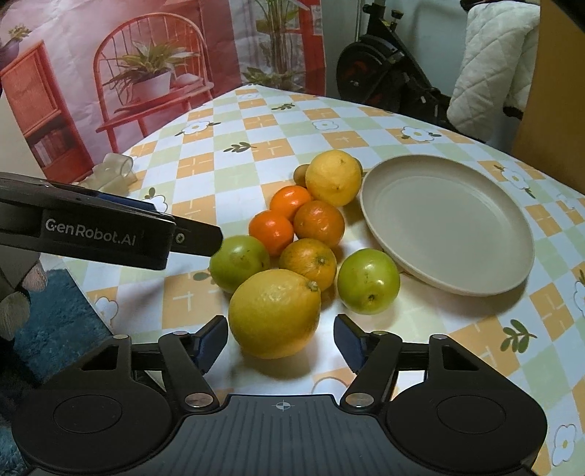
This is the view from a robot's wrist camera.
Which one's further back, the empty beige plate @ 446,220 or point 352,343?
empty beige plate @ 446,220
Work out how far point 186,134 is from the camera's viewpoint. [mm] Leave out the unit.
438
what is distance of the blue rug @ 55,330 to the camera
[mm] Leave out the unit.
210
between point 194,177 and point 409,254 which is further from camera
point 194,177
